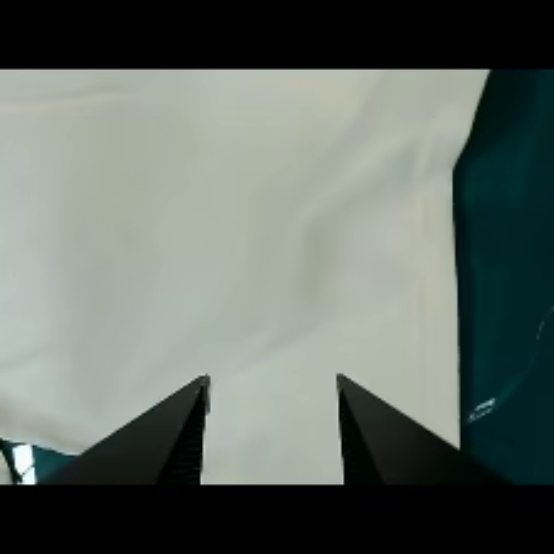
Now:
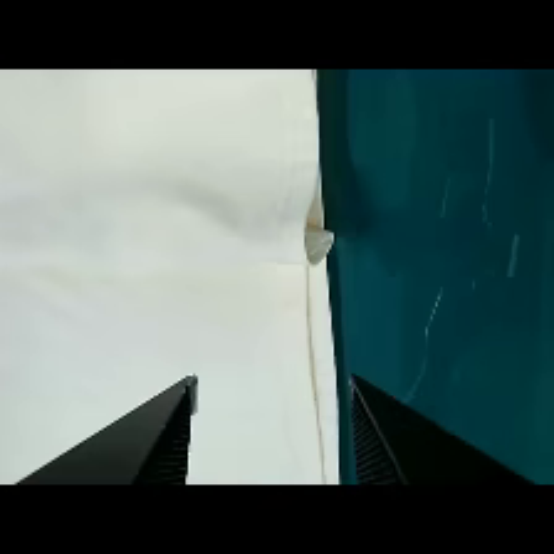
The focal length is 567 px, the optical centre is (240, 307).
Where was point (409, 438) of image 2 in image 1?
on the gripper
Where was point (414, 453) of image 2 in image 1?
on the gripper
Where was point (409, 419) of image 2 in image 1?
on the gripper
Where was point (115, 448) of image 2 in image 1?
on the gripper
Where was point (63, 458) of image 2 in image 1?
on the gripper
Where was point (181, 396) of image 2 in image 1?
on the gripper
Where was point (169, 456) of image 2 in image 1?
on the gripper
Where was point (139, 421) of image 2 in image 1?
on the gripper
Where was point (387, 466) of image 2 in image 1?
on the gripper
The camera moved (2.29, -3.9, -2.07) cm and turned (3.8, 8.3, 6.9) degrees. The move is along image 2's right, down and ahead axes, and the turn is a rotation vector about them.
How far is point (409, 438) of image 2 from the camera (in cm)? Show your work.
In image 1: it moves with the camera, so can't triangulate
Estimated depth ≈ 13.0 cm
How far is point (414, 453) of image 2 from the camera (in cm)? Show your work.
In image 1: it moves with the camera, so can't triangulate
Estimated depth ≈ 12.6 cm
